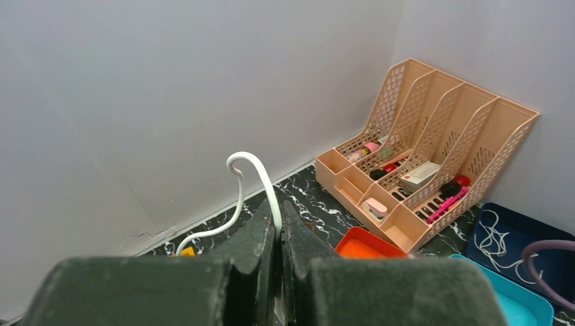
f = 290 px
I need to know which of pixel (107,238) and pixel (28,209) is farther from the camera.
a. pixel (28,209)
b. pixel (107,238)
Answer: b
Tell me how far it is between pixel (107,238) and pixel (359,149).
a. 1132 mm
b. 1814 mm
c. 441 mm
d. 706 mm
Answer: d
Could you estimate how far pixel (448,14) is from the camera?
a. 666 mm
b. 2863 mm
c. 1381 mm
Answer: a
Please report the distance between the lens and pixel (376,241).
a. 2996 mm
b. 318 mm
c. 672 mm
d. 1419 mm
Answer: c
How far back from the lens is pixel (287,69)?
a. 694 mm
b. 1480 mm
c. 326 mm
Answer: a
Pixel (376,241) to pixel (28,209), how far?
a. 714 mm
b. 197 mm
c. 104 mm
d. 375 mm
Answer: a
